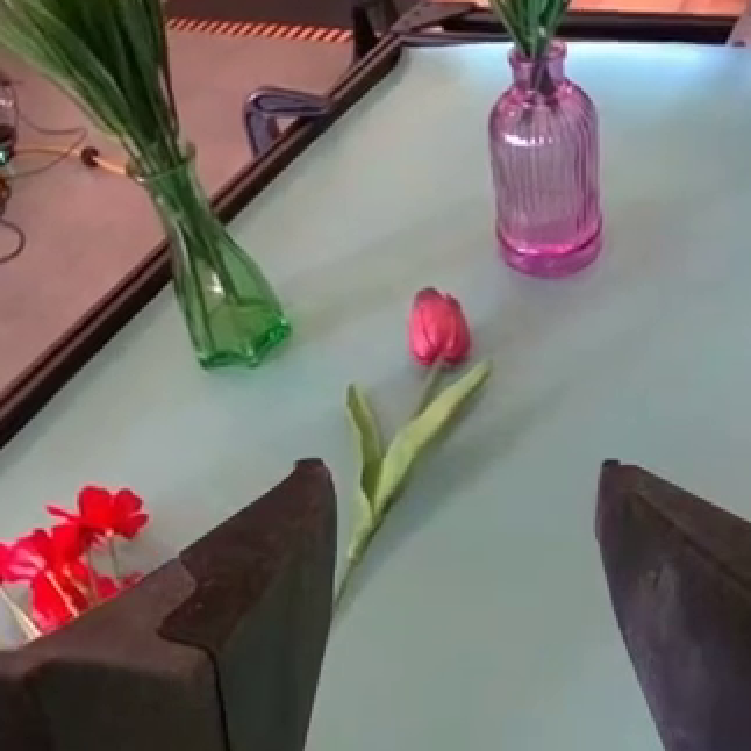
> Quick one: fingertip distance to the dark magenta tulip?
0.301 m
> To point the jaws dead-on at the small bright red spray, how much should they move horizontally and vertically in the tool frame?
0.175 m left, 0.144 m down
